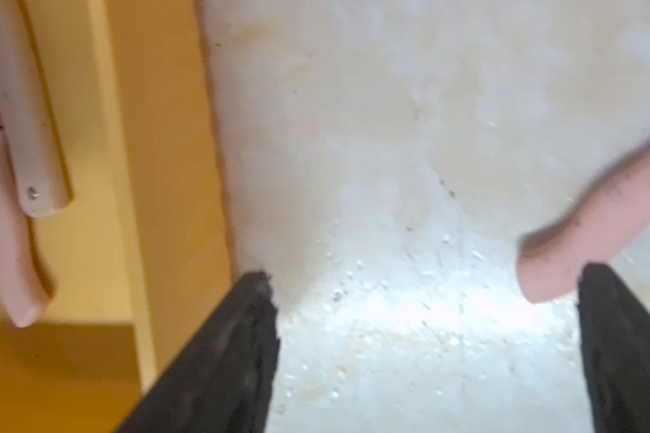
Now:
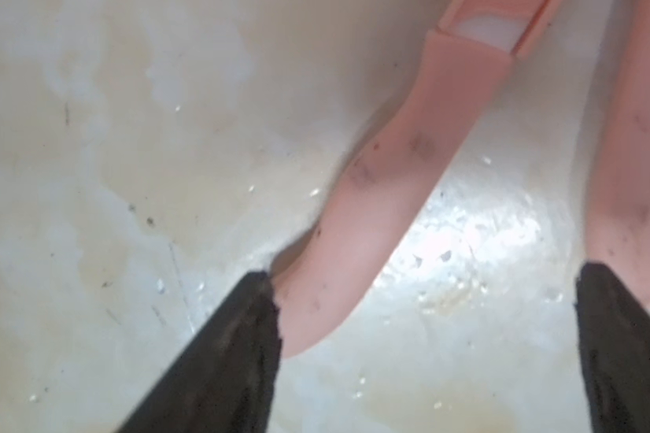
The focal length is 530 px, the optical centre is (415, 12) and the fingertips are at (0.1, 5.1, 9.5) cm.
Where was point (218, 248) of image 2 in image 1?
[493, 221]
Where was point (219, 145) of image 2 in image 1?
[512, 154]
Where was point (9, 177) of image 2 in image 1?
[366, 144]
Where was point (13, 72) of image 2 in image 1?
[389, 80]
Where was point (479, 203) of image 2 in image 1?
out of view
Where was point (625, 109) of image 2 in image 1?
out of view
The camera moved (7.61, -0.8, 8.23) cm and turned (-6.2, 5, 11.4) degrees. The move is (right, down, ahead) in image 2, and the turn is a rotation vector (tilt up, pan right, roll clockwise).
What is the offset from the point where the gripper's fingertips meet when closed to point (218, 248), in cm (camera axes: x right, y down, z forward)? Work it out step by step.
In image 1: (493, 221)
Lens distortion: small
Without the rotation = (493, 221) rotated by (6.2, -5, -11.4) degrees = (477, 142)
Disparity in x = 477 - 218 = 259 px
Pixels from centre = 477 - 415 = 62 px
Depth = (focal length * move right - pixels from centre * move ahead) / disparity = (530 * 7.61 - 62 * 8.23) / 259 = (4033.3 - 510.26) / 259 = 3523.04 / 259 = 13.6 cm
Right of the camera ~ -5.1 cm
Down from the camera ~ 5.6 cm
From the fingertips = (right, down, depth) - fingertips = (-5.1, 5.6, 13.6) - (0.1, 5.1, 9.5) = (-5.2, 0.5, 4.1) cm
Is that point where the fingertips would close? no
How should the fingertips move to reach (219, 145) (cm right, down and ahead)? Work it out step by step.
In image 1: (512, 154)
Lens distortion: small
Without the rotation = (512, 154) rotated by (6.2, -5, -11.4) degrees = (483, 76)
Disparity in x = 483 - 219 = 264 px
Pixels from centre = 483 - 415 = 68 px
Depth = (focal length * move right - pixels from centre * move ahead) / disparity = (530 * 7.61 - 68 * 8.23) / 264 = (4033.3 - 559.64) / 264 = 3473.66 / 264 = 13.2 cm
Right of the camera ~ -4.9 cm
Down from the camera ~ 3.1 cm
From the fingertips = (right, down, depth) - fingertips = (-4.9, 3.1, 13.2) - (0.1, 5.1, 9.5) = (-5.0, -2.0, 3.7) cm
Is that point where the fingertips would close? no
